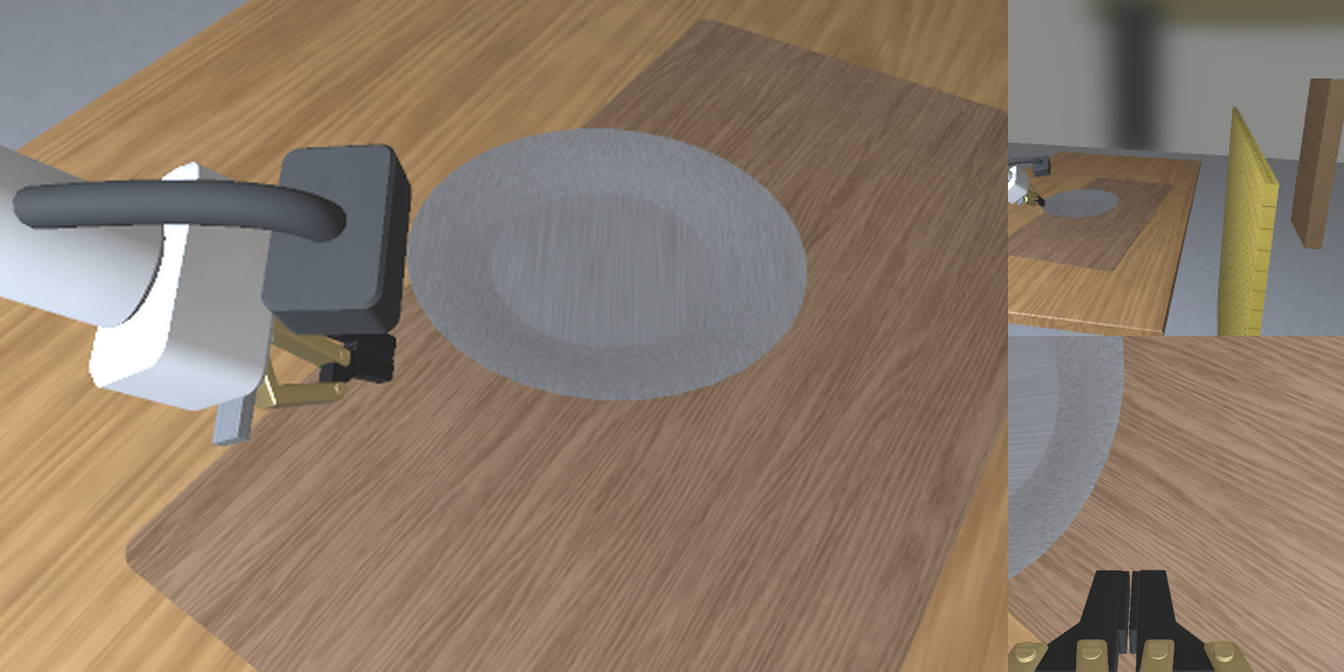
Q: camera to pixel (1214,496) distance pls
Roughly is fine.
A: 203 mm
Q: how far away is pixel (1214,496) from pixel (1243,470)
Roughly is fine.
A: 20 mm
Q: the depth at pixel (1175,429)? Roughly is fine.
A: 215 mm
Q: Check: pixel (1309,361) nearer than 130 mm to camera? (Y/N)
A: N
